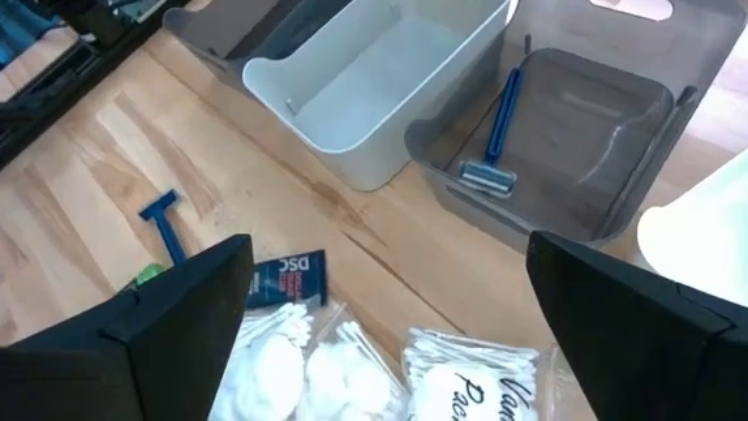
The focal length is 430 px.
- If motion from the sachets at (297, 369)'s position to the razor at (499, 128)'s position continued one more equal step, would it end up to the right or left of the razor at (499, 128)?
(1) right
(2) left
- 1
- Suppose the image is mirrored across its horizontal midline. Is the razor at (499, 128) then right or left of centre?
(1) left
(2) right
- 2
